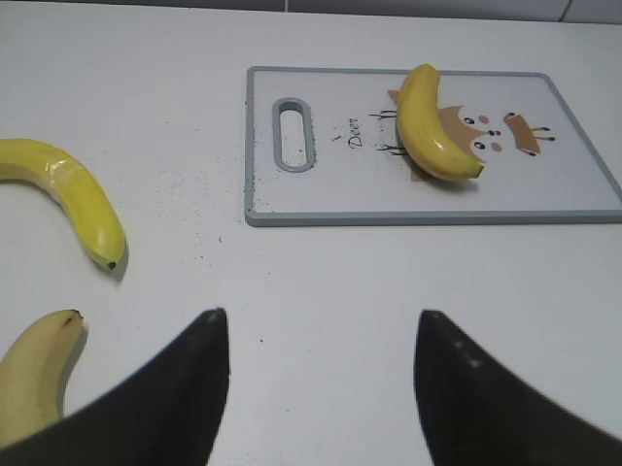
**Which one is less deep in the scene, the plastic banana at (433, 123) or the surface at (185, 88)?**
plastic banana at (433, 123)

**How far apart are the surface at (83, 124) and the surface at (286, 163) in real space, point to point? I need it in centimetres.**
20.9

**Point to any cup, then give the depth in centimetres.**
Not visible.

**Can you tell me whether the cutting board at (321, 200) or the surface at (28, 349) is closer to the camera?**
surface at (28, 349)

